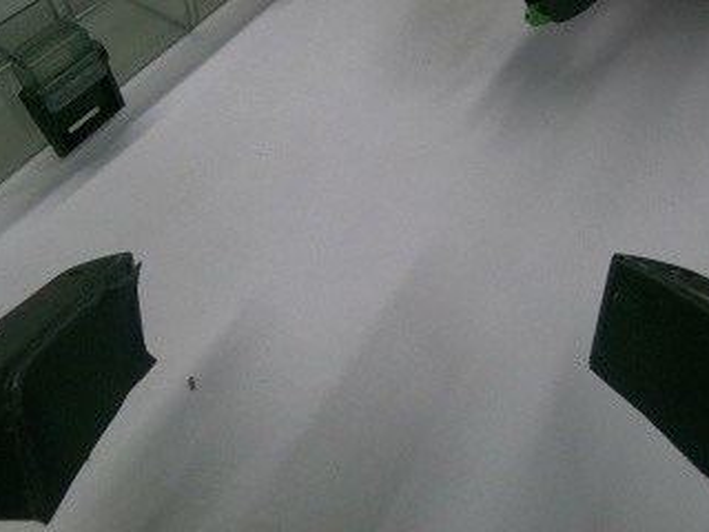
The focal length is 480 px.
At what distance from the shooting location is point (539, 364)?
0.137m

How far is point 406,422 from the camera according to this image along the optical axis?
124mm

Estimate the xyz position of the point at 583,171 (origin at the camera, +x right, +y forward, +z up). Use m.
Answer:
(0.078, 0.172, 0.032)

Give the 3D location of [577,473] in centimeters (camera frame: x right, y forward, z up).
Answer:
(5.6, 12.5, -5.2)

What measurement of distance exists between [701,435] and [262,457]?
0.086 meters

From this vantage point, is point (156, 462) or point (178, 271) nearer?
point (156, 462)

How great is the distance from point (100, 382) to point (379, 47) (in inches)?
6.44

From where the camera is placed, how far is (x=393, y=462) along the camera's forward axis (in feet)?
0.391

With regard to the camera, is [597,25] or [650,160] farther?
[597,25]

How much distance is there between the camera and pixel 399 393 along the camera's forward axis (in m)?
0.127

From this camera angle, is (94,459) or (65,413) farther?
(94,459)

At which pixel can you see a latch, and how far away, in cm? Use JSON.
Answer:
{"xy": [74, 100], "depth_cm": 13.4}

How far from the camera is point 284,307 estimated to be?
13.4cm

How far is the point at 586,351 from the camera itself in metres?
0.141

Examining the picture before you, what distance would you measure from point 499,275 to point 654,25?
5.99 inches

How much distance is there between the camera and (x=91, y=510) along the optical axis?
0.341ft

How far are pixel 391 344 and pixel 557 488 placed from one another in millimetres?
54

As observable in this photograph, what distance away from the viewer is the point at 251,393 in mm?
121
